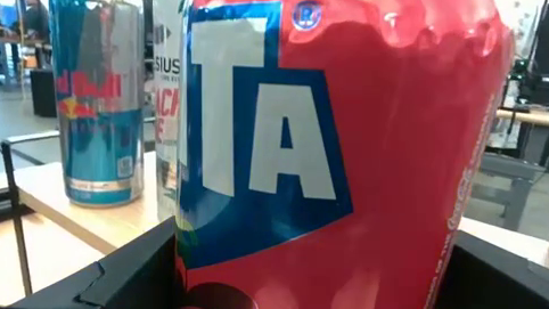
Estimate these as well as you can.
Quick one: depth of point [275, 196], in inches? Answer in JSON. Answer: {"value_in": 2.4}
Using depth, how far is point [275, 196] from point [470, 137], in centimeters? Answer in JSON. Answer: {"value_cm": 3.4}
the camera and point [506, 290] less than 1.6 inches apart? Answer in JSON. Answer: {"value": false}
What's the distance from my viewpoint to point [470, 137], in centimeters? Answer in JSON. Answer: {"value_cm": 6.2}
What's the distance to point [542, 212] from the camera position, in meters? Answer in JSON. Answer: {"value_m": 2.924}
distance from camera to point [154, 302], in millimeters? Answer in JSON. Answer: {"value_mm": 77}
